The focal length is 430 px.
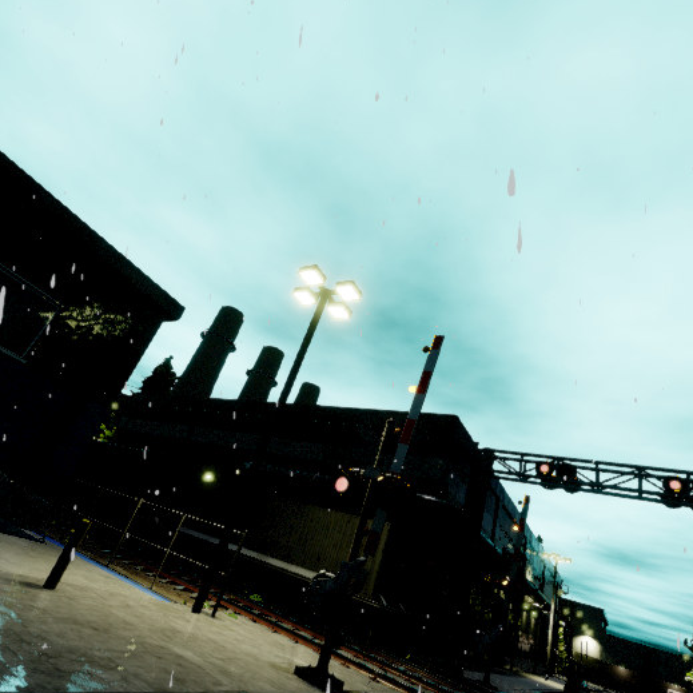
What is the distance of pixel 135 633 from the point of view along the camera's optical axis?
251 inches

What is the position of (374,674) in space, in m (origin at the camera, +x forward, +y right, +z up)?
(9.38, 0.65, -7.56)

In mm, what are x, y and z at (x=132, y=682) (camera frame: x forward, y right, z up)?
(4484, -2351, -3727)

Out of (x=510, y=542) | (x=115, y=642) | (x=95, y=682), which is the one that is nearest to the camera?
(x=95, y=682)

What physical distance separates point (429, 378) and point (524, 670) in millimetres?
40522

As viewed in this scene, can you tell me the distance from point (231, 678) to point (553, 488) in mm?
15907

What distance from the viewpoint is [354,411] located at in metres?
25.4

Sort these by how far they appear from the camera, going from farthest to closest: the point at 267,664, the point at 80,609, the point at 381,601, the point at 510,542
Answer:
the point at 510,542 → the point at 381,601 → the point at 267,664 → the point at 80,609

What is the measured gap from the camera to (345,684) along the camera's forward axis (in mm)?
7930

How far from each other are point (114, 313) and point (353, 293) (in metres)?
11.5

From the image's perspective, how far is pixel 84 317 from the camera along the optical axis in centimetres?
1765

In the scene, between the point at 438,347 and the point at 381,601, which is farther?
the point at 381,601

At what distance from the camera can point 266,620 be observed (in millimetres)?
11364

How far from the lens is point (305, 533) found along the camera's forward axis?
17181 mm

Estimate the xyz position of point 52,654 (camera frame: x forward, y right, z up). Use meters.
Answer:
(4.48, -3.23, -3.41)

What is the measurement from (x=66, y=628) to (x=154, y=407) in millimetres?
33500

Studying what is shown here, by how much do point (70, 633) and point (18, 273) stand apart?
587 inches

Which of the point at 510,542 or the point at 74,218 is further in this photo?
the point at 510,542

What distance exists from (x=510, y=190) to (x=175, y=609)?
438 inches

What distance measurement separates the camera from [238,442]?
2900cm

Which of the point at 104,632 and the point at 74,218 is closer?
the point at 104,632

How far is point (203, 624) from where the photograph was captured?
8.85 meters

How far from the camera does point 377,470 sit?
9.09 metres
